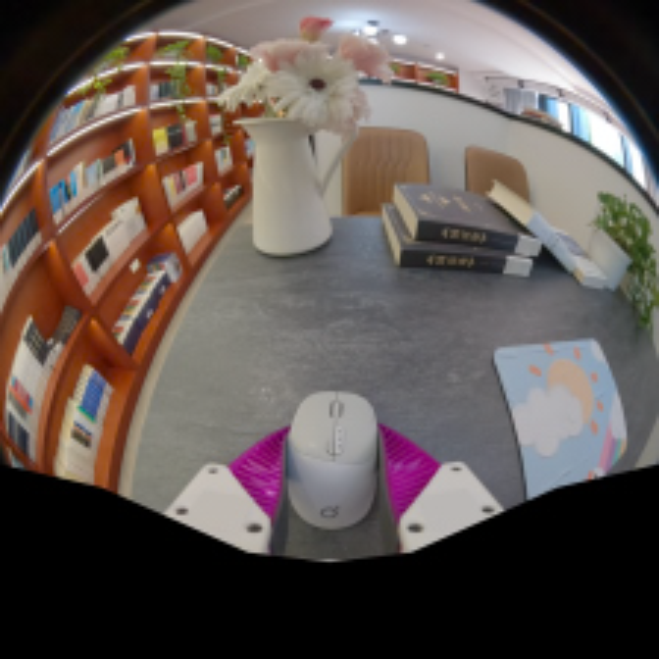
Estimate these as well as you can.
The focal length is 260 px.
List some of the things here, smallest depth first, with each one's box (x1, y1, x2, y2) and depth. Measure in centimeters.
1. thick black book: [394, 182, 541, 256], 31.3 cm
2. thick black book: [382, 203, 532, 277], 31.6 cm
3. white pitcher vase: [235, 118, 356, 256], 32.0 cm
4. tan leather chair: [465, 147, 530, 203], 72.7 cm
5. tan leather chair: [341, 127, 430, 215], 96.1 cm

